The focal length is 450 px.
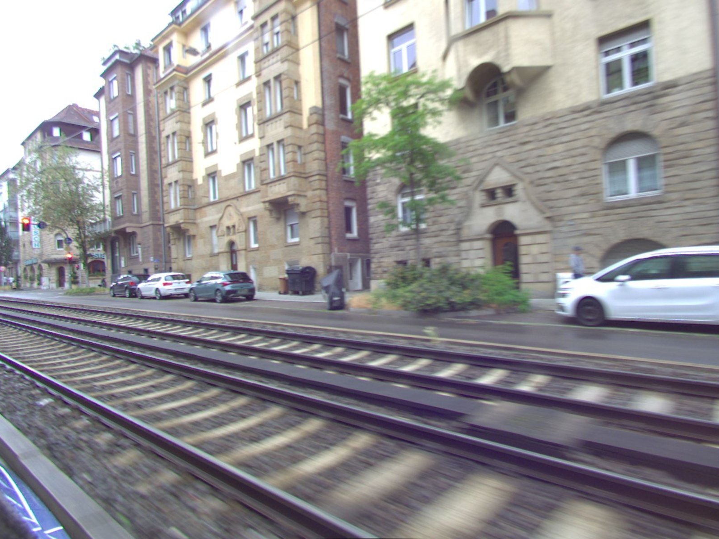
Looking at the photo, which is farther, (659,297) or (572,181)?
(572,181)

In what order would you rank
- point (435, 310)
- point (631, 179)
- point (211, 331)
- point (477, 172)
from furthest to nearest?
point (477, 172) > point (631, 179) > point (435, 310) > point (211, 331)

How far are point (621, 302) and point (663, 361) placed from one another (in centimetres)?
134

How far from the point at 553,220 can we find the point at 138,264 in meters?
34.2

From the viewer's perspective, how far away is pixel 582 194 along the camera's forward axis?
1430 cm

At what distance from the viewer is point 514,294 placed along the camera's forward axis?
41.9 ft

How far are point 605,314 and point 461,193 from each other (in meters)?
8.56

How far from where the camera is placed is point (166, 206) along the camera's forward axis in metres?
32.5

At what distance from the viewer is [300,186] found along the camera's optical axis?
23.2m

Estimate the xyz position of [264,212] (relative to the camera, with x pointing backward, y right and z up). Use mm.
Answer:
(-26027, -5480, 3210)

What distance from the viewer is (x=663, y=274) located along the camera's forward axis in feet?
29.2

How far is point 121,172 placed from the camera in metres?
37.6

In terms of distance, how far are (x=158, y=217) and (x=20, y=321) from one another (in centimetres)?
2180

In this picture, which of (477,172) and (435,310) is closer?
(435,310)

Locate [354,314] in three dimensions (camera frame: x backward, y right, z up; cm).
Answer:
(-1444, -14, -140)

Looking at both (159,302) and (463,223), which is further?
(159,302)

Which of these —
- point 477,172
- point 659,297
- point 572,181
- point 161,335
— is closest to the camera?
point 659,297

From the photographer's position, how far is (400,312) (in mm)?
13408

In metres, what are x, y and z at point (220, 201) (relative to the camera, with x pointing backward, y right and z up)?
(-29.07, -8.93, 4.25)

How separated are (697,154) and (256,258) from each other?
69.9 feet

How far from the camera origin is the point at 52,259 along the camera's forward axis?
54817mm

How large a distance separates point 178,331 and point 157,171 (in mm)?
28696

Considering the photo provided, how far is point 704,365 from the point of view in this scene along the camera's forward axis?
836 cm
